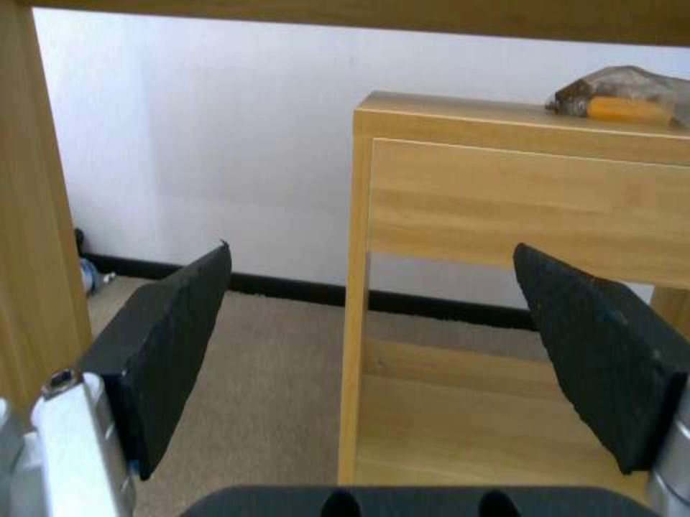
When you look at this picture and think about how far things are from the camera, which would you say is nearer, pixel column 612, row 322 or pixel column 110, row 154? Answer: pixel column 612, row 322
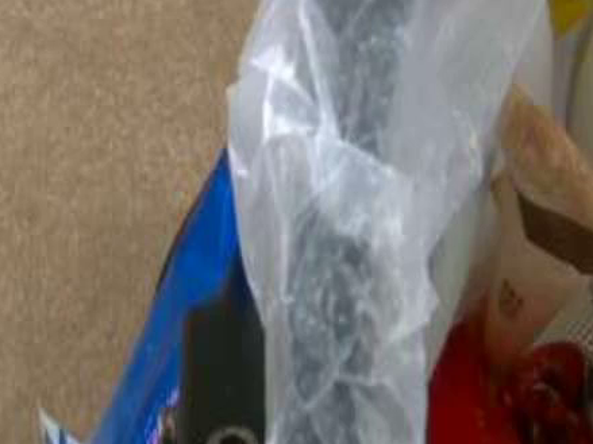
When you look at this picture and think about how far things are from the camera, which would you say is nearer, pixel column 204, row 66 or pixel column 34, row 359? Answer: pixel column 34, row 359
